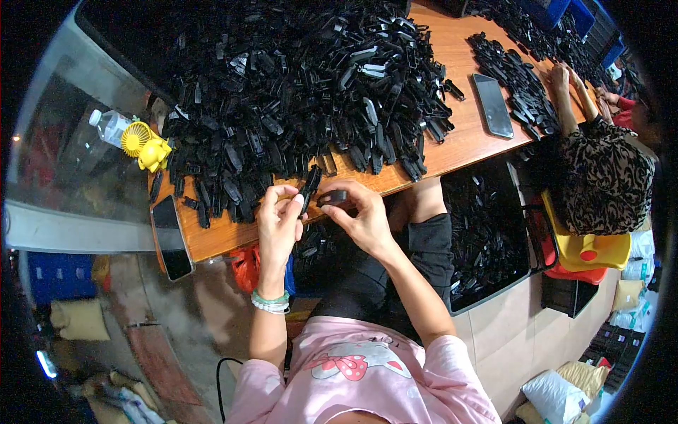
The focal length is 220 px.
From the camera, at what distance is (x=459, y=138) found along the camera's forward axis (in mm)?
346

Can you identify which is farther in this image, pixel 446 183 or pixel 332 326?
pixel 446 183

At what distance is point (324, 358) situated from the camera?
276 millimetres

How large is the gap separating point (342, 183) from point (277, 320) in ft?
0.764

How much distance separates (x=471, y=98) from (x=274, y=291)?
1.736 feet

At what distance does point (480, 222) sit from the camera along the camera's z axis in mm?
669

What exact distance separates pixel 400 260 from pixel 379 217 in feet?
0.237

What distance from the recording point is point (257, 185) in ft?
1.110

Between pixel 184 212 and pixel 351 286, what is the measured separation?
431mm

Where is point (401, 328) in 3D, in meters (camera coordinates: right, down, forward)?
(0.141, 0.254, 0.406)

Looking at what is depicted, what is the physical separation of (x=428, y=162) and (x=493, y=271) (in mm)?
592

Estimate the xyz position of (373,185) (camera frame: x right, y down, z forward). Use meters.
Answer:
(0.060, -0.041, 0.345)

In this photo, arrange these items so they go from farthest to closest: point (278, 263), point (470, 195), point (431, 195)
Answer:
point (470, 195) > point (431, 195) > point (278, 263)

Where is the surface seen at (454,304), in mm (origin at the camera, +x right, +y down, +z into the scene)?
(414, 328, 625)

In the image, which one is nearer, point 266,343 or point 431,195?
point 266,343

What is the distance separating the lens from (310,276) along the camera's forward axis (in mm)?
650

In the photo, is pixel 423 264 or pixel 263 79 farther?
pixel 423 264

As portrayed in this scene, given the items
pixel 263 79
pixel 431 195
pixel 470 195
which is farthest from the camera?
pixel 470 195

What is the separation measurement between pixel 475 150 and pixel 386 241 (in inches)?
10.31

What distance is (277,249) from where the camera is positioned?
0.274 m

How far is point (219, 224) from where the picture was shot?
35.6cm

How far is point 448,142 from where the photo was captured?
0.347 m

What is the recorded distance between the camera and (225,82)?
307mm
